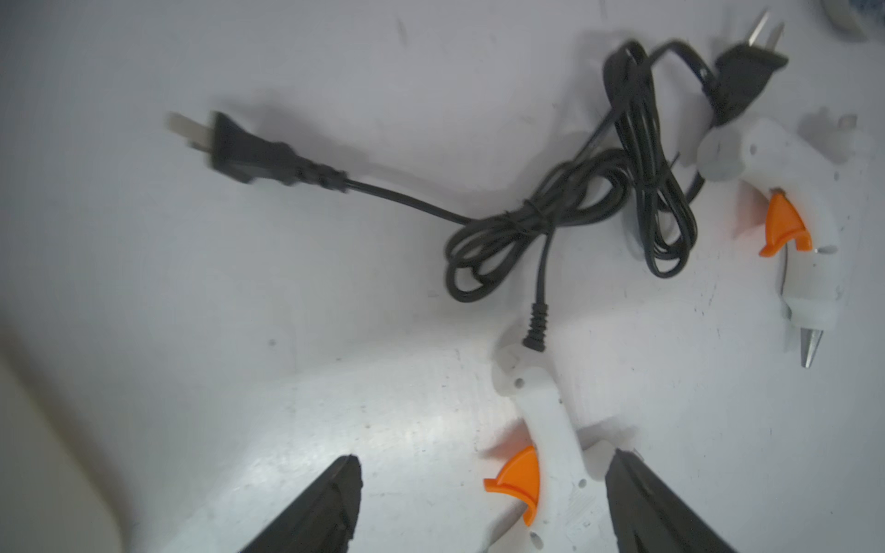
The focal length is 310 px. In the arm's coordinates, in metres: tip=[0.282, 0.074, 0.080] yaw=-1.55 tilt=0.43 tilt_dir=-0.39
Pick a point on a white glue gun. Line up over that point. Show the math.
White glue gun: pixel (751, 150)
Where the gripper would land: (438, 378)
Offset right in the picture: about 0.150 m
Offset up in the picture: about 0.109 m
Picture right, in the arm's axes = (cos(yaw), sin(yaw)) = (cos(-1.55), sin(-1.55)) = (0.021, -1.000)
Picture up, in the arm's axes = (-sin(yaw), cos(yaw)) = (1.000, 0.021)
Move = offset right * picture right + offset up * picture up = 0.150 * (0.021, -1.000) + 0.109 * (1.000, 0.021) = (0.112, -0.148) m
New position = tip + move = (0.282, 0.074) + (0.112, -0.148) = (0.394, -0.074) m
Distance to move = sqrt(0.112^2 + (-0.148)^2) = 0.186 m
Lined up already (within 0.02 m)? 0.186 >= 0.02, so no
